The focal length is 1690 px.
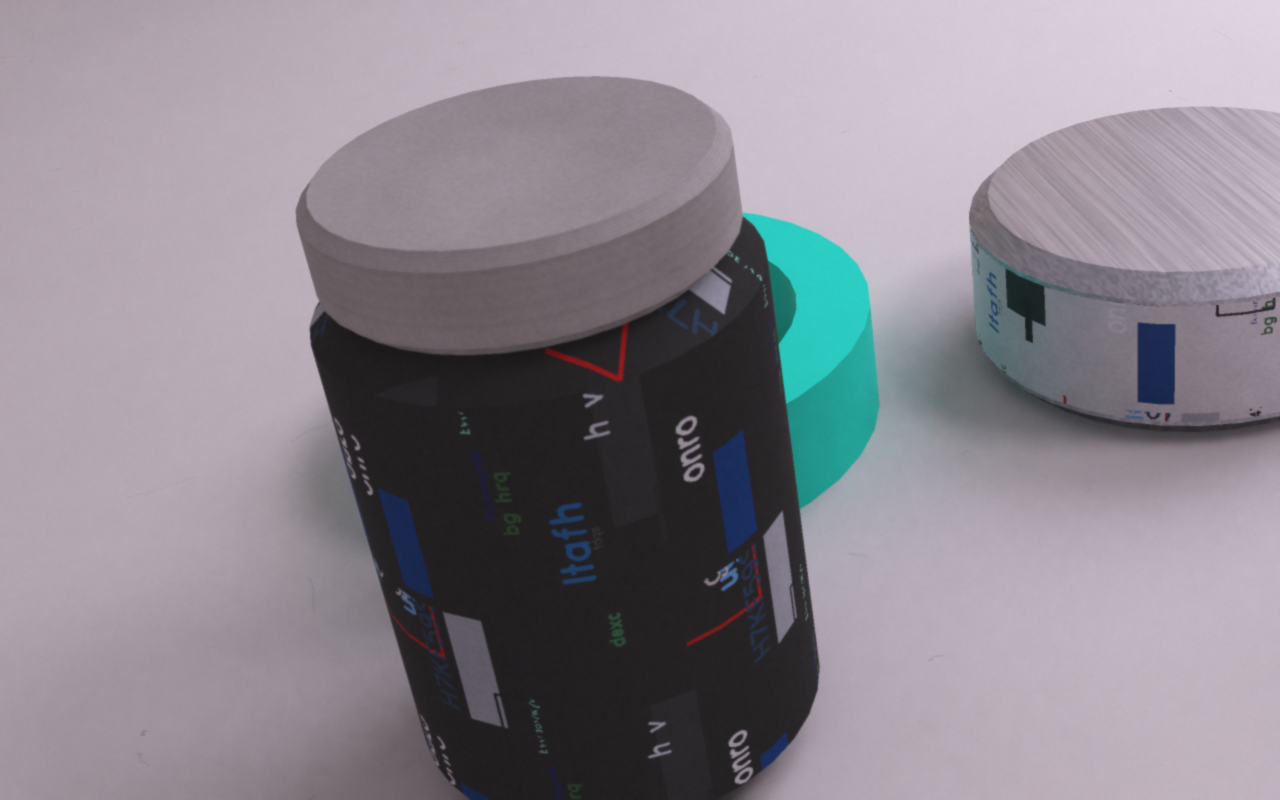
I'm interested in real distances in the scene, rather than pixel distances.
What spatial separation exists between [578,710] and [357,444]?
4.9cm

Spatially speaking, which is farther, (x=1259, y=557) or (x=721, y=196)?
(x=1259, y=557)

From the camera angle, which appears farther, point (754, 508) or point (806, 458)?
point (806, 458)

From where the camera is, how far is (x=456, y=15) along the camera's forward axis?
2.049ft

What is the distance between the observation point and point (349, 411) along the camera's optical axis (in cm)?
22.9

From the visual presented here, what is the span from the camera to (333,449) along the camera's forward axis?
0.37 metres

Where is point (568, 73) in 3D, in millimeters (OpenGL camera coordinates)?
(-23, 107, -553)

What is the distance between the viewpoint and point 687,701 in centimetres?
24.4

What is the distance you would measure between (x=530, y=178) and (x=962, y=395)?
0.15 meters

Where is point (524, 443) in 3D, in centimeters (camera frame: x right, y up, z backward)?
(-1.5, -0.6, -21.7)

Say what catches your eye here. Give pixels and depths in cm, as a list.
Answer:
- jar [568,437]: 21.7 cm

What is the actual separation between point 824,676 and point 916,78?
0.27 m

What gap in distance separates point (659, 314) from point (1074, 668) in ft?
0.34

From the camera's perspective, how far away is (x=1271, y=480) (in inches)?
12.22

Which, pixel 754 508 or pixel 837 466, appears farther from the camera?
pixel 837 466

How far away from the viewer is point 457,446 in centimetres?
22.0

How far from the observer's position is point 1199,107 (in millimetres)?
370

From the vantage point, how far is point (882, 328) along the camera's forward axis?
380 mm
